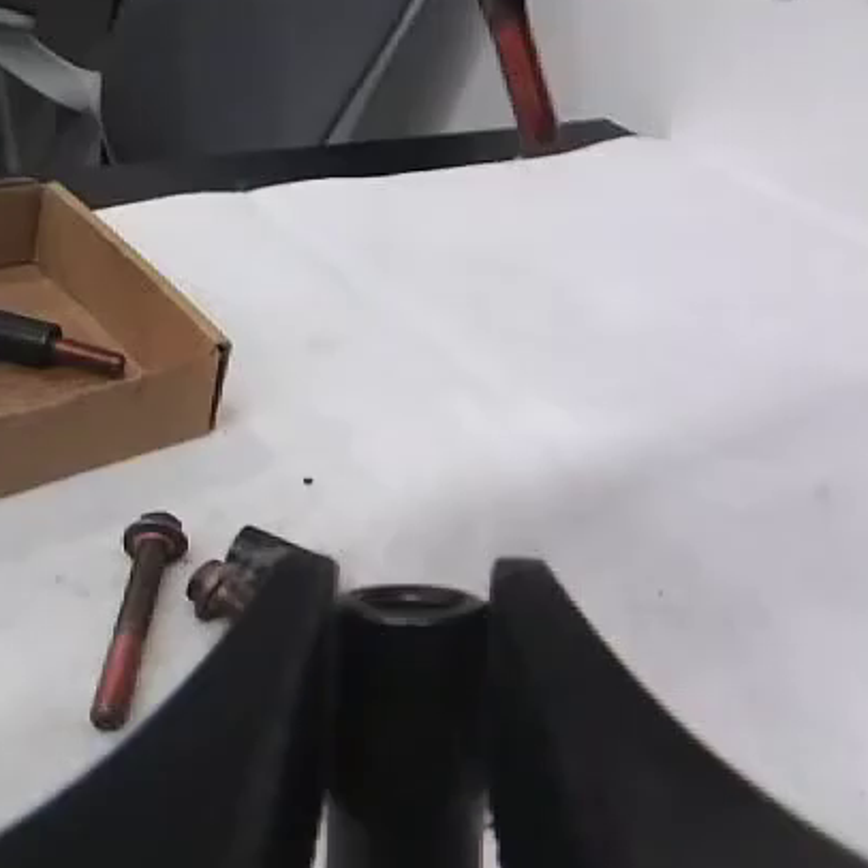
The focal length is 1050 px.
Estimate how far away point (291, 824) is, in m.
0.083
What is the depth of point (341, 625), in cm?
10.5
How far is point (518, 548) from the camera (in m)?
0.377
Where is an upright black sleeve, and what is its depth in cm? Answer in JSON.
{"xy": [407, 736], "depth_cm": 10.3}
